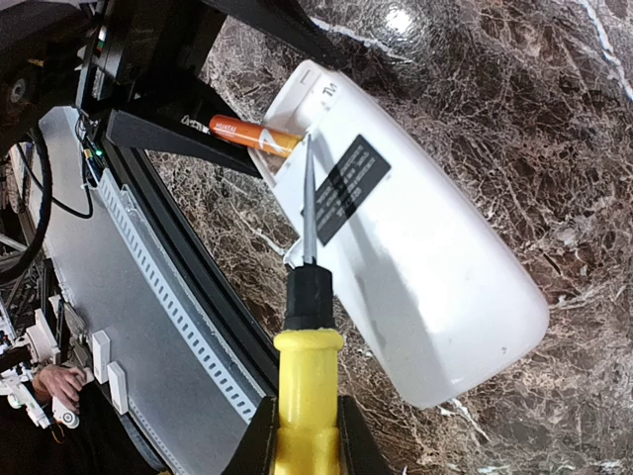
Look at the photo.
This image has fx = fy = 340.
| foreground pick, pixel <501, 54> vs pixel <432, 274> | Pixel <432, 274> |
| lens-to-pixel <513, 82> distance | 154 mm |
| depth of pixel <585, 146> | 141 mm |
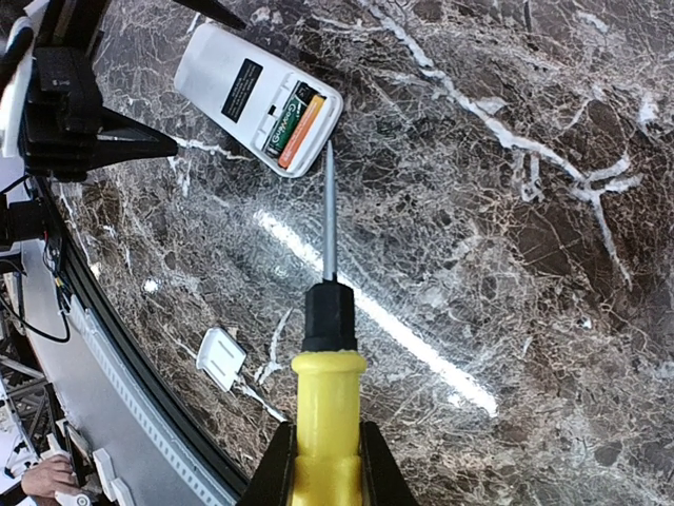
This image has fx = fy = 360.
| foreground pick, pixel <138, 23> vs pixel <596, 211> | Pixel <596, 211> |
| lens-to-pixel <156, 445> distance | 366 mm |
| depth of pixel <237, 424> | 273 mm |
